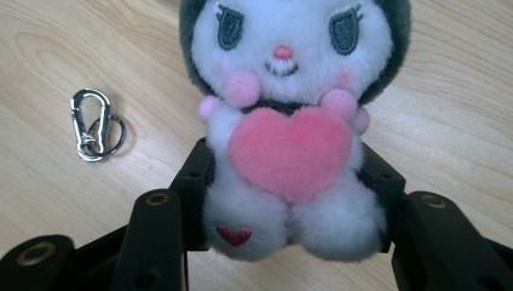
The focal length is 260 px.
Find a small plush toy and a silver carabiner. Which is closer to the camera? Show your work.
Small plush toy: at (289, 176), depth ≈ 6.5 cm
Silver carabiner: at (90, 154), depth ≈ 17.4 cm
Comparison: 6.5 < 17.4
Closer to the camera: small plush toy
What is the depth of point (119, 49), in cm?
18.5
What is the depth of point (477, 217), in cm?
16.4
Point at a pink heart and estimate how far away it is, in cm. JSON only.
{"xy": [289, 152], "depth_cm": 6.5}
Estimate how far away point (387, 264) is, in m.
0.165
